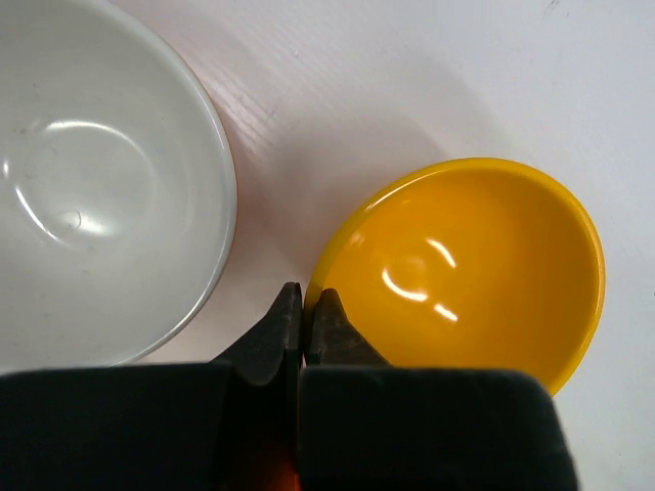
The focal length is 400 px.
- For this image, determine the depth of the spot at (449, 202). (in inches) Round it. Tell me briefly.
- Along the camera's viewing axis, the spot at (449, 202) is 6 in out.
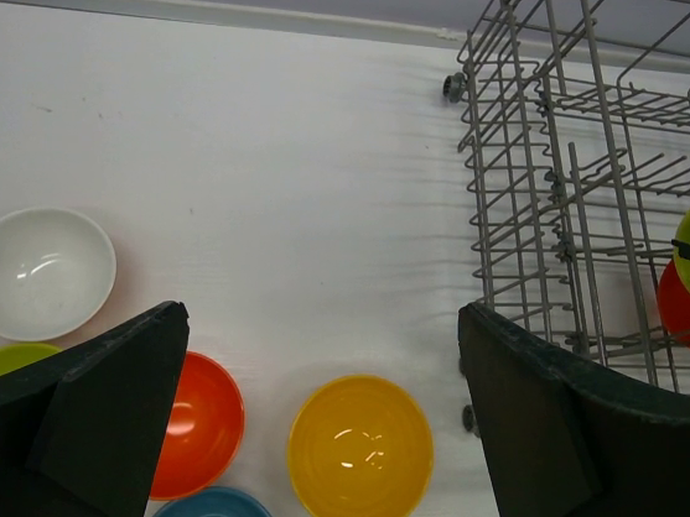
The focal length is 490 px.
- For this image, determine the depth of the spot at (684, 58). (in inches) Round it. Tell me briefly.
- Along the camera's viewing axis, the spot at (684, 58) is 26 in out.
